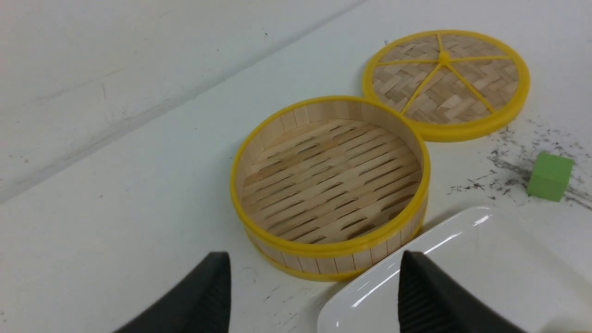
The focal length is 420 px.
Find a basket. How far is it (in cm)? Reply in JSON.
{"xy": [329, 181], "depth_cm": 50.1}
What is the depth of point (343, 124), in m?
0.552
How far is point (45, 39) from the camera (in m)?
0.531
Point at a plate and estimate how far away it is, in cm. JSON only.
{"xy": [482, 248], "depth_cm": 43.6}
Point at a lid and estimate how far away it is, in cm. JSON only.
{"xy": [447, 75], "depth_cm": 56.5}
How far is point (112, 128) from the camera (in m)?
0.656
